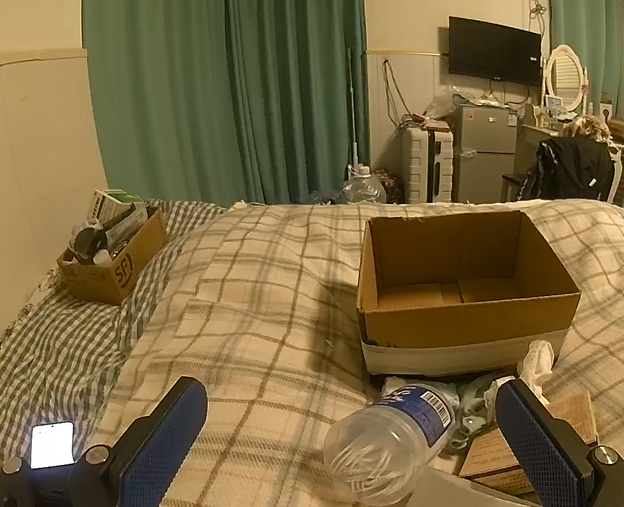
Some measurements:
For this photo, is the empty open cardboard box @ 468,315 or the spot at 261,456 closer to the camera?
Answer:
The spot at 261,456.
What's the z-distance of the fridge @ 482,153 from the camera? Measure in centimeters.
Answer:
195.1 centimeters.
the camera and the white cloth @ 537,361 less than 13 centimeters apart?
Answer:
No.
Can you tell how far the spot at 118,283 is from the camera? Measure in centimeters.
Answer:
55.3 centimeters.
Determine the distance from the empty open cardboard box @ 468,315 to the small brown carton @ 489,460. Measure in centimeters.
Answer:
12.8 centimeters.
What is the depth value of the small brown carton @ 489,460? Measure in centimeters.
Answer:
19.3 centimeters.
